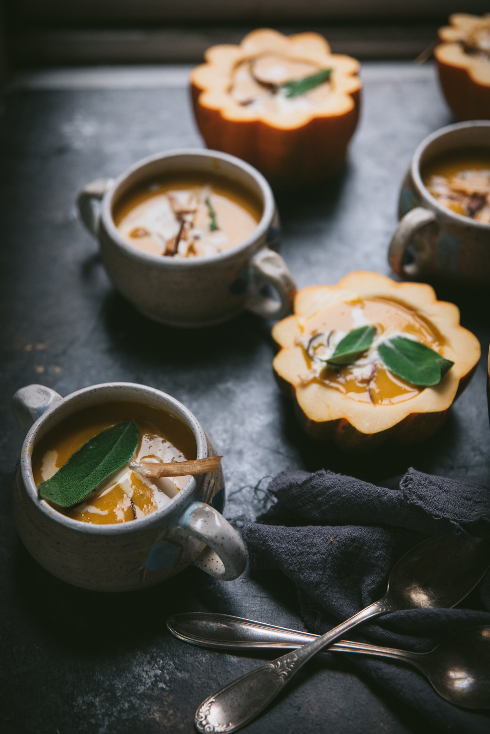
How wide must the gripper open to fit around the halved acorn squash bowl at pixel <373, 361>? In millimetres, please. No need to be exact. 122 mm.
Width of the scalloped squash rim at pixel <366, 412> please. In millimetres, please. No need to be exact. 125 mm.
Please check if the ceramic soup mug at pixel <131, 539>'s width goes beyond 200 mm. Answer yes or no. No.
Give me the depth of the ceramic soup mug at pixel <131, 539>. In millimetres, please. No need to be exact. 463 mm.
